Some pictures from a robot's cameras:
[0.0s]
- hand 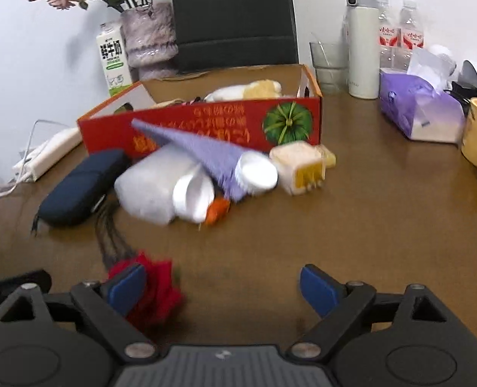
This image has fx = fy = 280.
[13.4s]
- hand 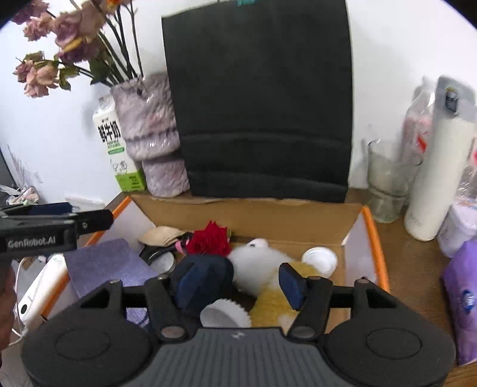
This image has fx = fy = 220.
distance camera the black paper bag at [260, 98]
About 9.7 inches from the camera.

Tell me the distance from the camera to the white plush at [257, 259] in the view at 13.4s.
Close to 8.4 inches.

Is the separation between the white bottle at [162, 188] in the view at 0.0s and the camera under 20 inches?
yes

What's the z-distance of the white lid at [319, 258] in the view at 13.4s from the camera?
That's 9.5 inches.

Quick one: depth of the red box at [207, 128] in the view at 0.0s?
That's 12.8 inches.

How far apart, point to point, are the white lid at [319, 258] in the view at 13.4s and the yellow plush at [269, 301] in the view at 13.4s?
Around 3.8 inches, point to point.

